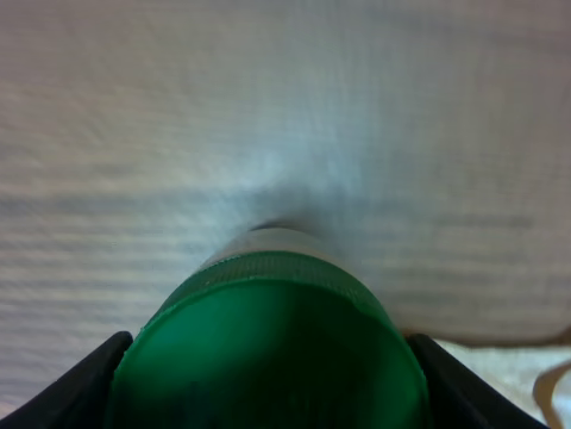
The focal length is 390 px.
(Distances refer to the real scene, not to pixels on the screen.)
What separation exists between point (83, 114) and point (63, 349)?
11.3 cm

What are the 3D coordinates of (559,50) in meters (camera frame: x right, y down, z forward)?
(0.131, -0.078, 0.183)

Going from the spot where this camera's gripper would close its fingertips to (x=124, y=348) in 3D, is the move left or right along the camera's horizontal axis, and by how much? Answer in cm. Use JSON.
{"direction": "left", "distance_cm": 3.6}

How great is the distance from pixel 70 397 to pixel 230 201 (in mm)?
123

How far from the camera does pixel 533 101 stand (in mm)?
183

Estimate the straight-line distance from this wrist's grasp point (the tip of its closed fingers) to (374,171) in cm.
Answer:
11.2

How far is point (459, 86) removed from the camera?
0.183 m

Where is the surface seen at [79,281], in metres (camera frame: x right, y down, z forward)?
(-0.098, 0.032, 0.182)

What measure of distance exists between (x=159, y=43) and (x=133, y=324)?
0.442ft

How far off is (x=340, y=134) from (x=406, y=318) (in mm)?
92

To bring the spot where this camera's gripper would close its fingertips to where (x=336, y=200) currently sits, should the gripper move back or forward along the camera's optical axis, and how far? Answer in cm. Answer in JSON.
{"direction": "forward", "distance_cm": 8.8}

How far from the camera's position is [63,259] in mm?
182

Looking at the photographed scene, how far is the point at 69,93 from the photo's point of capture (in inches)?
7.23

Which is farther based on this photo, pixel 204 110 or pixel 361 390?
pixel 204 110

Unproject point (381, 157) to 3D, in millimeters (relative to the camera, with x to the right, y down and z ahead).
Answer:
(45, -27, 183)

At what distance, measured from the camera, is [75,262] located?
18.2 centimetres

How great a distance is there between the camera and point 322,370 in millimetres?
70

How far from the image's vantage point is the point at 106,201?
18.3cm

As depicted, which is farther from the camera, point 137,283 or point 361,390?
point 137,283

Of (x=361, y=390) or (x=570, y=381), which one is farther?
(x=570, y=381)

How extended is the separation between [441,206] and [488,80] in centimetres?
6.4

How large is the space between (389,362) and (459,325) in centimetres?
13.0

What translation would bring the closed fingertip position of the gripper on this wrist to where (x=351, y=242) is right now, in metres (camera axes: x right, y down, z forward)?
(0.032, -0.021, 0.087)

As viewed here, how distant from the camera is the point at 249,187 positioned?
183 millimetres

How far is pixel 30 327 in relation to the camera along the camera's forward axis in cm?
18.2
